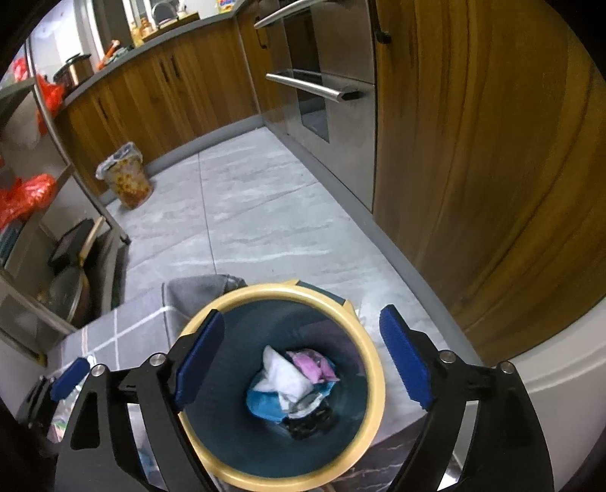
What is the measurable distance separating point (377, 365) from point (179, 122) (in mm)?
1411

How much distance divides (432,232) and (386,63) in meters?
0.291

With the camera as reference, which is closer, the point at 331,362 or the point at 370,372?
the point at 370,372

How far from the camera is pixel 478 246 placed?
265 mm

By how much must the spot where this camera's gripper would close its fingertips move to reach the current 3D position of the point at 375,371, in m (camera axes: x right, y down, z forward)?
(0.072, 0.088, 0.080)

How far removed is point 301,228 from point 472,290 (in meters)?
0.514

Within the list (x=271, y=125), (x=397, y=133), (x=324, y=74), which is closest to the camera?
(x=397, y=133)

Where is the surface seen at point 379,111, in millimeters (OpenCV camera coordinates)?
(131, -243, 341)

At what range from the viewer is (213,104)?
1054 mm

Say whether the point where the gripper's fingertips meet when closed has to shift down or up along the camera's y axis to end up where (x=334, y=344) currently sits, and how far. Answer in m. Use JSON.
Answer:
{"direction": "down", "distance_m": 0.102}

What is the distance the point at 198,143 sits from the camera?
1189 millimetres

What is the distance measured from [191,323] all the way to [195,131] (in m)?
1.258

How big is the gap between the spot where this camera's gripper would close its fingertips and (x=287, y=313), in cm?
19.2

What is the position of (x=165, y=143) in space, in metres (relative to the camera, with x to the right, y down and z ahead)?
(-0.806, -0.624, 1.083)

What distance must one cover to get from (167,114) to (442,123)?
4.353 ft

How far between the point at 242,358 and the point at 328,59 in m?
0.621

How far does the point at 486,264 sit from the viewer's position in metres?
0.258

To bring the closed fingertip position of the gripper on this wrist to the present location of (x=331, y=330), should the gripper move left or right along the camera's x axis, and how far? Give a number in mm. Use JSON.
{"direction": "right", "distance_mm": 35}

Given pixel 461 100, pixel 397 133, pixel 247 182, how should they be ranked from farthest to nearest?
pixel 247 182, pixel 397 133, pixel 461 100

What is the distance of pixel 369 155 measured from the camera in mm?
441

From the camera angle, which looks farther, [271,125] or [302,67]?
[271,125]

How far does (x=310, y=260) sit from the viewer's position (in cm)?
63.5

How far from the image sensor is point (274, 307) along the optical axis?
305 millimetres

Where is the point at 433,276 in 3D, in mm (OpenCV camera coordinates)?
(250, 50, 402)

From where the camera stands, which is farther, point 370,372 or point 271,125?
point 271,125

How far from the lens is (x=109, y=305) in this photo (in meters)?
0.533

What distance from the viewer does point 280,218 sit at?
0.755 meters
